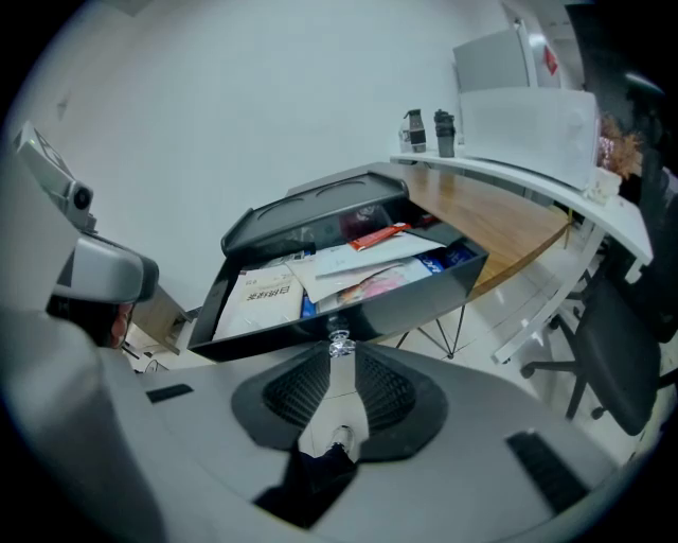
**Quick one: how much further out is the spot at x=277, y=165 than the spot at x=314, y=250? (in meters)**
0.611 meters

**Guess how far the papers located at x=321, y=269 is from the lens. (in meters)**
0.146 meters

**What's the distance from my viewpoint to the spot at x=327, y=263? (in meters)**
0.150 meters

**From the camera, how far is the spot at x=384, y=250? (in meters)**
0.148 meters

